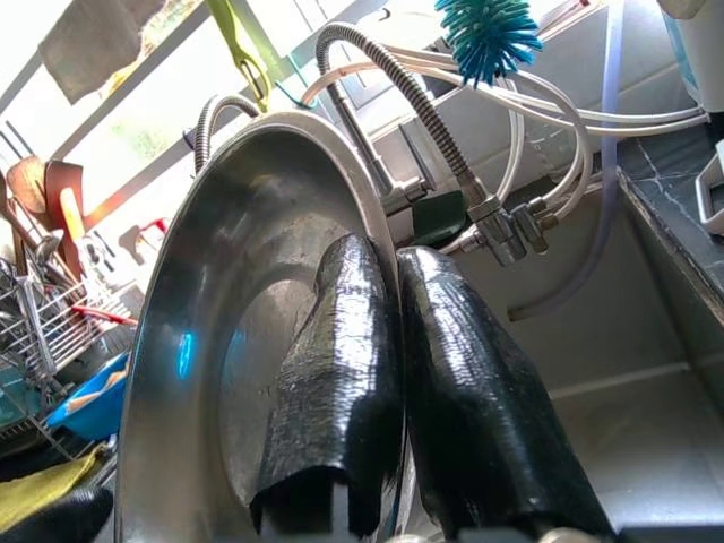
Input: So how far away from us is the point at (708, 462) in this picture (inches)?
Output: 15.1
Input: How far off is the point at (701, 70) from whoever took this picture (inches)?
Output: 11.7
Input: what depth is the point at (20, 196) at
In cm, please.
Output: 69.0
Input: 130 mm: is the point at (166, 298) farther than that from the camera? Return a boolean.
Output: True
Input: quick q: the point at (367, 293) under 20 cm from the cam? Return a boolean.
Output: True
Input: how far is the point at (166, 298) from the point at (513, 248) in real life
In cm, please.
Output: 24.1
